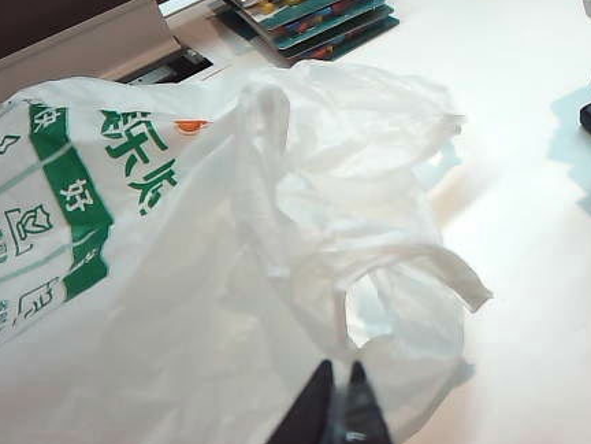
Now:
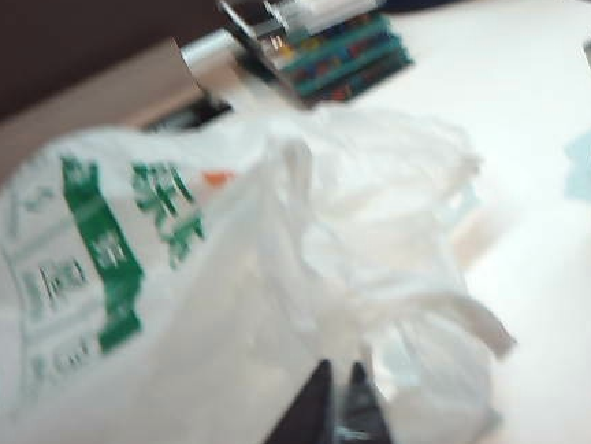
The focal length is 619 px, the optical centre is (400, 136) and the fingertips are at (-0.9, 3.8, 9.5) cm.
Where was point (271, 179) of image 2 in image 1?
[246, 124]
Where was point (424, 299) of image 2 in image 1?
[401, 250]
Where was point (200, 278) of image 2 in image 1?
[170, 225]
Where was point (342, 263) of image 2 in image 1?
[317, 211]
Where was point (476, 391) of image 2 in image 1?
[451, 342]
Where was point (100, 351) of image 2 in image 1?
[66, 295]
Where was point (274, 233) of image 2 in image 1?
[247, 179]
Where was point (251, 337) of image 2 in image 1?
[221, 283]
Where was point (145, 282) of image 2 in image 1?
[113, 228]
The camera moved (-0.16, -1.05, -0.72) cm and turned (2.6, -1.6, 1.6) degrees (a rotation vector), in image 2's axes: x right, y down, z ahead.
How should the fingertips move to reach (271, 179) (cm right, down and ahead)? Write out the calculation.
In image 1: (246, 124)
Lens distortion: small
Corrected for the turn = (246, 124) rotated by (-2.6, 1.6, -1.6) degrees = (264, 156)
Disparity in y = 156 - 179 = -23 px
Pixels from centre = 156 - 136 = 20 px
Depth = (focal length * move down - pixels from centre * move ahead) / disparity = (619 * (-1.05) - 20 * (-0.72)) / (-23) = (-649.95 - (-14.4)) / (-23) = -635.55 / (-23) = 27.6 cm
Right of the camera = (x - centre x) * depth / focal length = (271 - 400) * 27.6 / 619 = -5.8 cm
Down from the camera = (y - centre y) * depth / focal length = (179 - 136) * 27.6 / 619 = 1.9 cm
Offset = (right, down, depth) - fingertips = (-5.8, 1.9, 27.6) - (-0.9, 3.8, 9.5) = (-4.9, -1.9, 18.1) cm
Would the fingertips close on that exact spot? no
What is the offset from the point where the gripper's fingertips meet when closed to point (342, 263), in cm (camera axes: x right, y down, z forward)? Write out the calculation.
In image 1: (317, 211)
Lens distortion: small
Corrected for the turn = (317, 211) rotated by (-2.6, 1.6, -1.6) degrees = (337, 241)
Disparity in y = 241 - 263 = -22 px
Pixels from centre = 241 - 136 = 105 px
Depth = (focal length * move down - pixels from centre * move ahead) / disparity = (619 * (-1.05) - 105 * (-0.72)) / (-22) = (-649.95 - (-75.6)) / (-22) = -574.35 / (-22) = 26.1 cm
Right of the camera = (x - centre x) * depth / focal length = (342 - 400) * 26.1 / 619 = -2.4 cm
Down from the camera = (y - centre y) * depth / focal length = (263 - 136) * 26.1 / 619 = 5.4 cm
Offset = (right, down, depth) - fingertips = (-2.4, 5.4, 26.1) - (-0.9, 3.8, 9.5) = (-1.5, 1.6, 16.6) cm
Would the fingertips close on that exact spot? no
